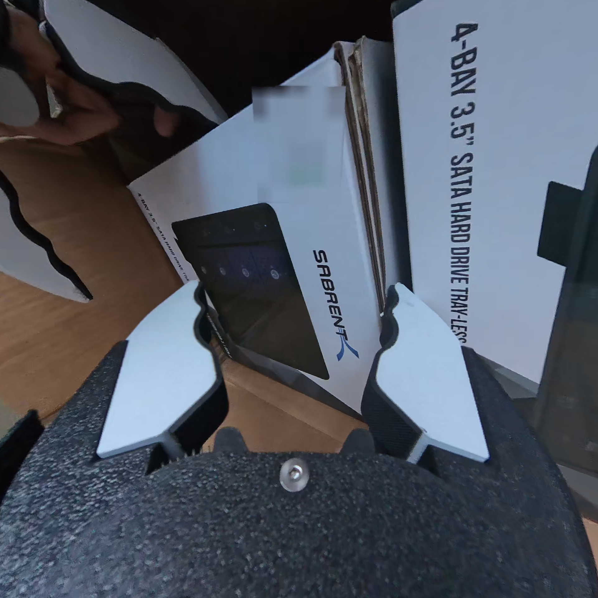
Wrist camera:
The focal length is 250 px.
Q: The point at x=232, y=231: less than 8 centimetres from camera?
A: Nope
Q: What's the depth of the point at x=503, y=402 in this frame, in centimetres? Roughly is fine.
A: 7 centimetres
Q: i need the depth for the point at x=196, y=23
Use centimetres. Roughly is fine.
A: 14 centimetres
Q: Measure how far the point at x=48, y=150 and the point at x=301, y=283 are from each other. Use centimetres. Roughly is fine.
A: 23 centimetres
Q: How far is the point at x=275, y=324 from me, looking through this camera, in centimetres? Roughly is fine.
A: 20 centimetres
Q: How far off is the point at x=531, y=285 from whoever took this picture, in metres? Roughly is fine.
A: 0.10 metres
